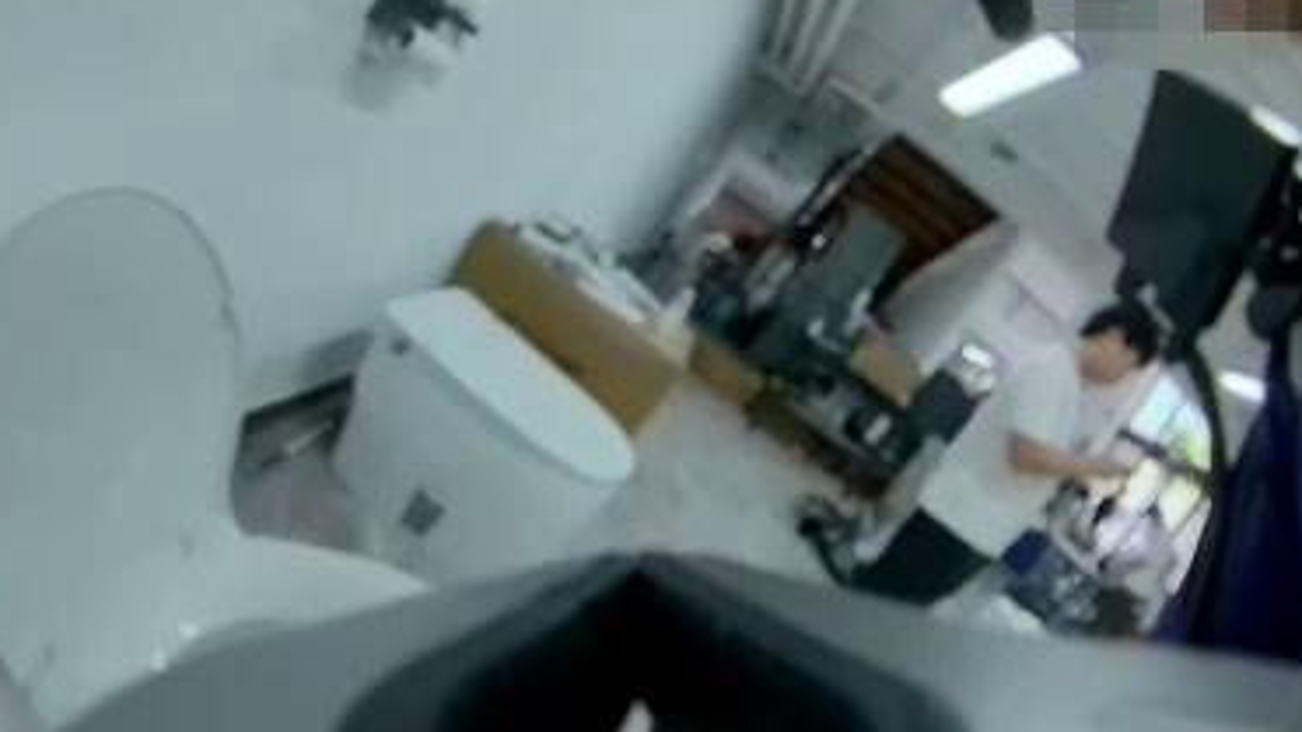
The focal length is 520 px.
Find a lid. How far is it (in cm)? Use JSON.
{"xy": [498, 373], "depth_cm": 118.6}
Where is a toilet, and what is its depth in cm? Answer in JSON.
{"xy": [474, 446], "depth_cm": 106.9}
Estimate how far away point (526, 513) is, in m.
1.100
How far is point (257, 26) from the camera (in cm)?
56.0
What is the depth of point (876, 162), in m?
4.193
